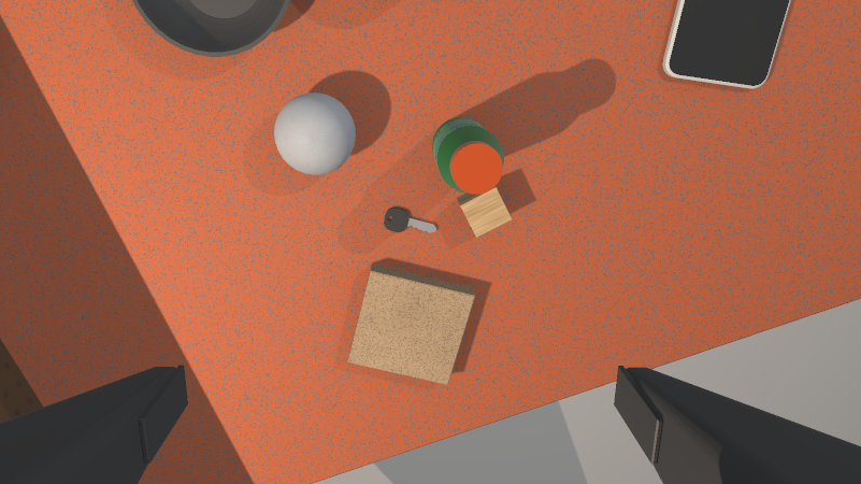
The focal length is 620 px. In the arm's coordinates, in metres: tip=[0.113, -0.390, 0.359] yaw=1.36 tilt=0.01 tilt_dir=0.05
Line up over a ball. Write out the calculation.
Ball: pixel (314, 133)
Where the gripper would land: (400, 136)
Error right in the image ≈ -0.057 m
Error up in the image ≈ 0.007 m
Image right, in the arm's axes = (cos(yaw), sin(yaw)) = (cos(1.36), sin(1.36)) = (0.209, 0.978)
Image up, in the arm's axes = (-sin(yaw), cos(yaw)) = (-0.978, 0.209)
Move = error right × image right + error up × image up = -0.057 × (0.209, 0.978) + 0.007 × (-0.978, 0.209) = (-0.019, -0.054) m
Target = tip + move = (0.113, -0.390) + (-0.019, -0.054) = (0.094, -0.444) m
Length of the move = √((-0.019)² + (-0.054)²) = 0.057 m
Already lined up (within 0.02 m)? 0.057 ≥ 0.02, so no
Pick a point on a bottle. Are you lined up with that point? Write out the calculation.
Bottle: pixel (468, 156)
Where the gripper would land: (400, 136)
Error right in the image ≈ 0.040 m
Error up in the image ≈ 0.000 m
Image right, in the arm's axes = (cos(yaw), sin(yaw)) = (cos(1.36), sin(1.36)) = (0.209, 0.978)
Image up, in the arm's axes = (-sin(yaw), cos(yaw)) = (-0.978, 0.209)
Move = error right × image right + error up × image up = 0.040 × (0.209, 0.978) + 0.000 × (-0.978, 0.209) = (0.008, 0.039) m
Target = tip + move = (0.113, -0.390) + (0.008, 0.039) = (0.121, -0.351) m
Length of the move = √(0.008² + 0.039²) = 0.040 m
Lined up (within 0.02 m)? 0.040 ≥ 0.02, so no
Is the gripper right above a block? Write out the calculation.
Block: pixel (484, 211)
Where the gripper would land: (400, 136)
Error right in the image ≈ 0.061 m
Error up in the image ≈ -0.051 m
Image right, in the arm's axes = (cos(yaw), sin(yaw)) = (cos(1.36), sin(1.36)) = (0.209, 0.978)
Image up, in the arm's axes = (-sin(yaw), cos(yaw)) = (-0.978, 0.209)
Move = error right × image right + error up × image up = 0.061 × (0.209, 0.978) + (-0.051) × (-0.978, 0.209) = (0.063, 0.049) m
Target = tip + move = (0.113, -0.390) + (0.063, 0.049) = (0.176, -0.341) m
Length of the move = √(0.063² + 0.049²) = 0.080 m
Lined up (within 0.02 m)? 0.080 ≥ 0.02, so no
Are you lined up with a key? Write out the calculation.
Key: pixel (404, 222)
Where the gripper would land: (400, 136)
Error right in the image ≈ 0.004 m
Error up in the image ≈ -0.066 m
Image right, in the arm's axes = (cos(yaw), sin(yaw)) = (cos(1.36), sin(1.36)) = (0.209, 0.978)
Image up, in the arm's axes = (-sin(yaw), cos(yaw)) = (-0.978, 0.209)
Move = error right × image right + error up × image up = 0.004 × (0.209, 0.978) + (-0.066) × (-0.978, 0.209) = (0.065, -0.010) m
Target = tip + move = (0.113, -0.390) + (0.065, -0.010) = (0.178, -0.400) m
Length of the move = √(0.065² + (-0.010)²) = 0.066 m
Lined up (within 0.02 m)? 0.066 ≥ 0.02, so no
